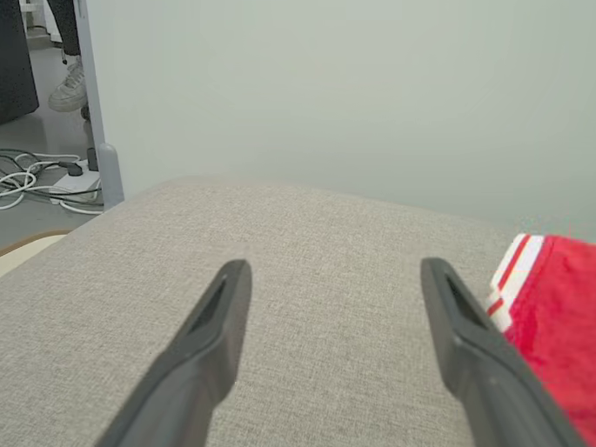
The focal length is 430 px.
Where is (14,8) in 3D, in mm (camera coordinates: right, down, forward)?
(-992, -757, 1610)

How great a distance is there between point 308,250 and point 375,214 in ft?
0.363

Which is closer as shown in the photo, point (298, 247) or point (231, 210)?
point (298, 247)

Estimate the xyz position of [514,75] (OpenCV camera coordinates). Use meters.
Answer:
(0.329, -0.227, 0.627)

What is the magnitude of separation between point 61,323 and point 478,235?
1.172ft

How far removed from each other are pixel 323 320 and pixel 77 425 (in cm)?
14.5

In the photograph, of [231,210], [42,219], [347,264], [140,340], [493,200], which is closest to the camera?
[140,340]

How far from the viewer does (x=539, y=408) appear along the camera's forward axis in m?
0.061

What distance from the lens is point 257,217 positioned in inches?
16.27

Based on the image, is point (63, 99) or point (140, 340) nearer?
point (140, 340)

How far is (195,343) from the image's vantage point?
0.079m

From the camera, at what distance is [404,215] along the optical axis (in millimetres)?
443

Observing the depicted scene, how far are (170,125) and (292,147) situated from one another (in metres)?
0.245

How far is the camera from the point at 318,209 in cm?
44.7

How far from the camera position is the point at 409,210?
0.453m

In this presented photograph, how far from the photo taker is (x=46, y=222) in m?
1.132

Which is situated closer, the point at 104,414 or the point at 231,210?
the point at 104,414

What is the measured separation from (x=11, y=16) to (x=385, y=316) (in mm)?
1864

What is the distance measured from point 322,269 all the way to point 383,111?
1.499 feet

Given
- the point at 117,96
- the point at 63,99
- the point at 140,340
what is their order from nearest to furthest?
the point at 140,340
the point at 117,96
the point at 63,99

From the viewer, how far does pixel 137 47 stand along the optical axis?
802 millimetres

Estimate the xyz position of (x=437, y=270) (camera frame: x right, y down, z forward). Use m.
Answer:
(0.032, 0.011, 0.096)

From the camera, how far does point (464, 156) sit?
702 millimetres
